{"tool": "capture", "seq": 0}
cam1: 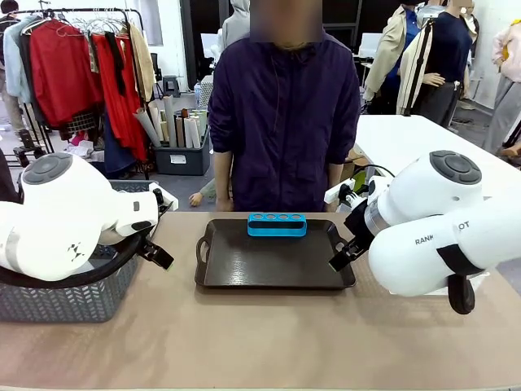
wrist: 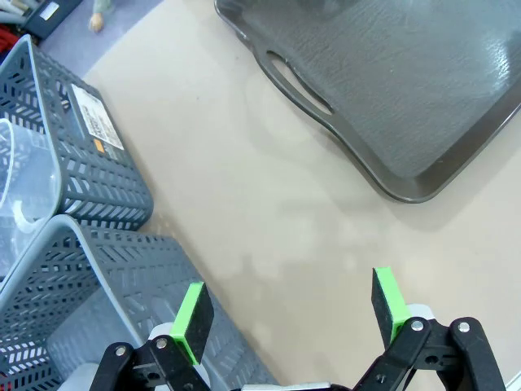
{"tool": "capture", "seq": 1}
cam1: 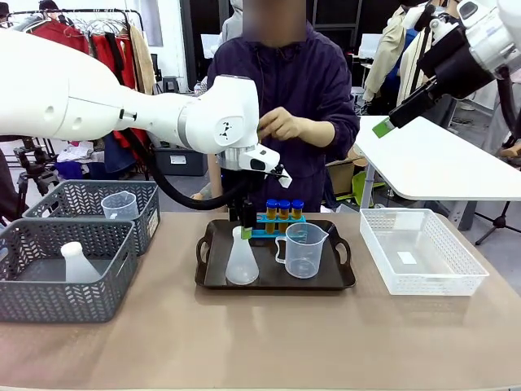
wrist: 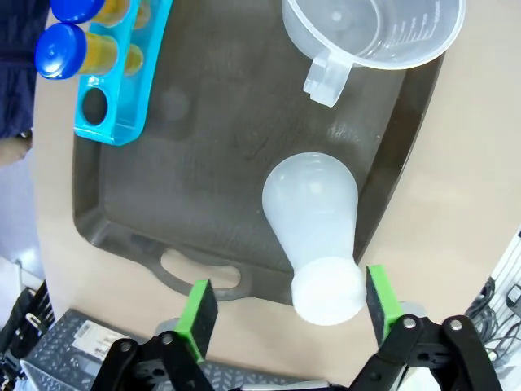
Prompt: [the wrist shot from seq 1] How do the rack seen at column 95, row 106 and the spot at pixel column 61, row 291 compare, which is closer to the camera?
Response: rack seen at column 95, row 106

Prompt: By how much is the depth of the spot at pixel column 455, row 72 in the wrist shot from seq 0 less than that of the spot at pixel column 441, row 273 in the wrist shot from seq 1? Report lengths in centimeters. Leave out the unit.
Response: 8.6

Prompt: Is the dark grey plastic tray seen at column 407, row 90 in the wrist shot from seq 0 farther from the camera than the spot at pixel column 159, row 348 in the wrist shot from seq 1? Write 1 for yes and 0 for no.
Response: 1

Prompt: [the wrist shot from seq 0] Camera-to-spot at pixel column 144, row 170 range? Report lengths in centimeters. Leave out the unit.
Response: 28.7

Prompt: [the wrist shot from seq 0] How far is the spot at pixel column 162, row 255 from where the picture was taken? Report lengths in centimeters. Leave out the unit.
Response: 22.5

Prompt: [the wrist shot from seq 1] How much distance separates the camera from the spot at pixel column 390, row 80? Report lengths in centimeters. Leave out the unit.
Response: 22.3

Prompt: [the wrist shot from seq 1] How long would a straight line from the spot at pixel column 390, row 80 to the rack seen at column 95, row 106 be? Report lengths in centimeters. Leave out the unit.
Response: 24.1

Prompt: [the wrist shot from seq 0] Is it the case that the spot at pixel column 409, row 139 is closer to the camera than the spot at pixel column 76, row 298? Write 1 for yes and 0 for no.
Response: 1

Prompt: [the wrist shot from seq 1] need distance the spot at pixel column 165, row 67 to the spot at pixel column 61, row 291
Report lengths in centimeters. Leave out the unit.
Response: 35.2

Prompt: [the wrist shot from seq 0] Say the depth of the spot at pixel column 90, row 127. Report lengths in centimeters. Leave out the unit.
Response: 23.9

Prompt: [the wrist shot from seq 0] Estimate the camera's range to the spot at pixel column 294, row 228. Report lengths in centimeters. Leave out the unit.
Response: 24.6

